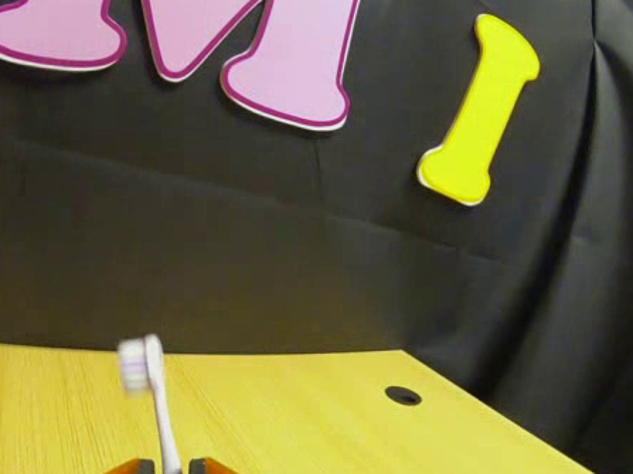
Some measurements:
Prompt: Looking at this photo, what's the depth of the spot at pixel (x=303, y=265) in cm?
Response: 51.2cm.

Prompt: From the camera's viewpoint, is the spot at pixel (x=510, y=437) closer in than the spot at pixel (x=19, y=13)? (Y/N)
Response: N.

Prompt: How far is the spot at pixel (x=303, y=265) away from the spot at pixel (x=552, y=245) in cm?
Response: 60.3cm.

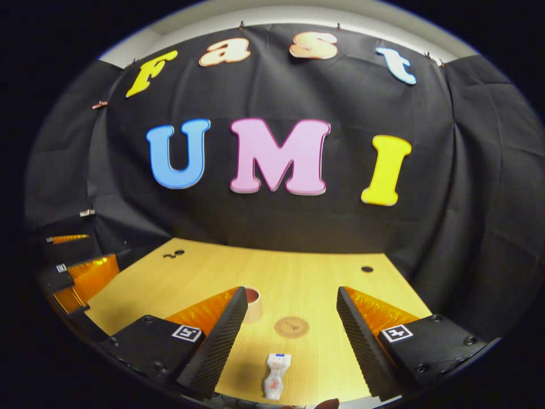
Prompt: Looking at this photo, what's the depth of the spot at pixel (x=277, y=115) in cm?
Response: 56.3cm.

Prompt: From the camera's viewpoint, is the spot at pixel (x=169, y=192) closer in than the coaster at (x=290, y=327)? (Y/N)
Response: N.

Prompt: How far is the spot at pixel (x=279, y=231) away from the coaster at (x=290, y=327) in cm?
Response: 44.2cm.

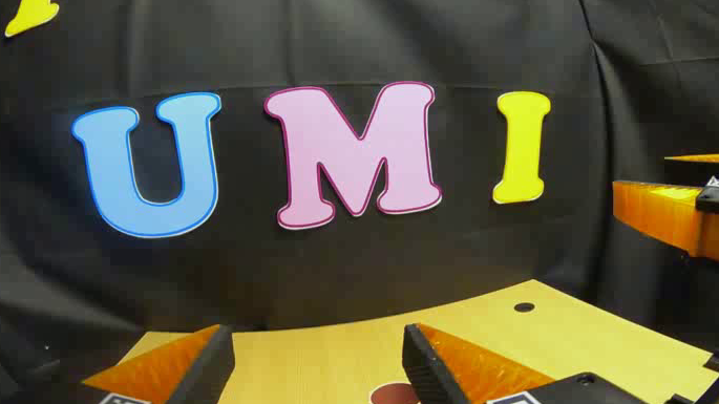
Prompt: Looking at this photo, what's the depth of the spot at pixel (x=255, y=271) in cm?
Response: 68.6cm.

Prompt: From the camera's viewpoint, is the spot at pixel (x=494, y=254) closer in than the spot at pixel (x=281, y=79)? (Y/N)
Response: N.

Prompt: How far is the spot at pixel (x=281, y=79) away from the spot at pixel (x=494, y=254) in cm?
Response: 69.0cm.

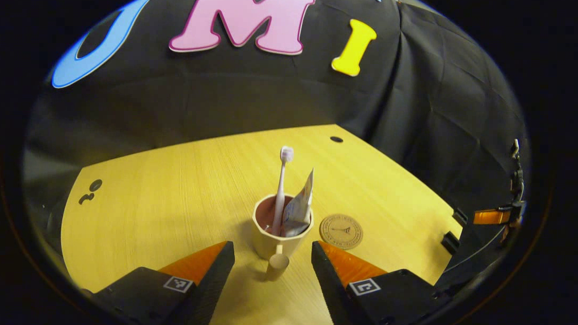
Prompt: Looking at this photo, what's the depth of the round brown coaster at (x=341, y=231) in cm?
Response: 28.2cm.

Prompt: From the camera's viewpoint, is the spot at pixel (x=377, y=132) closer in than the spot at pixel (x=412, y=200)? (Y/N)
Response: N.

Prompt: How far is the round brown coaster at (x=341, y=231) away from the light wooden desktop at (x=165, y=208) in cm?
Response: 34.0cm.

